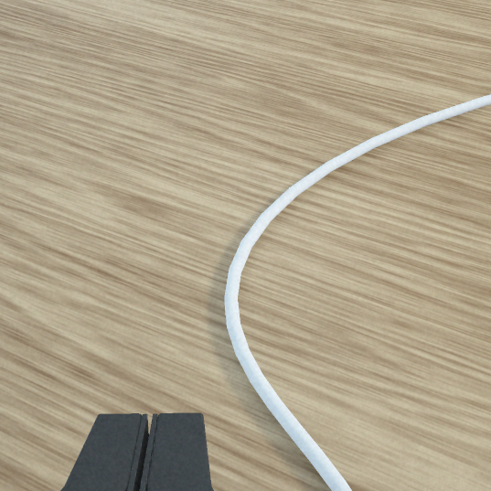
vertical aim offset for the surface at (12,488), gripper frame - Down by 6 cm
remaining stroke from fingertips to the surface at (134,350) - 9 cm
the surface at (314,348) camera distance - 22 cm
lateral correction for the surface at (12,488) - Left
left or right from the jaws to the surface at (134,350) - Left
